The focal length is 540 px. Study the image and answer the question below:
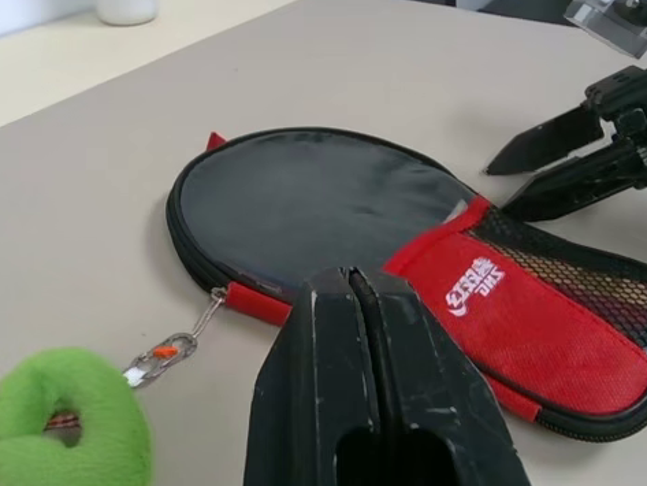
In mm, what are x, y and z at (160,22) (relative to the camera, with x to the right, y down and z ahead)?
(-195, -264, 632)

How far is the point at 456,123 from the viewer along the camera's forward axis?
16.70 inches

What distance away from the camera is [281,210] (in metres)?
0.30

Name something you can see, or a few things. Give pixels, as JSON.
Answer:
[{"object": "ring", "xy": [66, 455]}]

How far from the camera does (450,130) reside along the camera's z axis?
1.359ft

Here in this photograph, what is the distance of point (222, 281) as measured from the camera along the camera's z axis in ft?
0.88

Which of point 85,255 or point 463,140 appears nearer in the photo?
point 85,255

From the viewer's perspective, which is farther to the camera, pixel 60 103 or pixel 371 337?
pixel 60 103

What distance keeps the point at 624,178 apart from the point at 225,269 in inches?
8.54

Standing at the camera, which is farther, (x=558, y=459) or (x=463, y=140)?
(x=463, y=140)

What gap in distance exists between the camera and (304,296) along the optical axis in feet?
0.26

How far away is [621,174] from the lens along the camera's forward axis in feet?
0.95

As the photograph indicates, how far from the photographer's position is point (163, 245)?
30.6cm

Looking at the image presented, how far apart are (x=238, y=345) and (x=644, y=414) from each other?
0.17 metres

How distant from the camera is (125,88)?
0.48 m

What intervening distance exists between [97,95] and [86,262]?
234mm

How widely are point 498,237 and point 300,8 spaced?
0.51m

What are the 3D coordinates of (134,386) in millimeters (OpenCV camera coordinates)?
(-82, 62, 230)
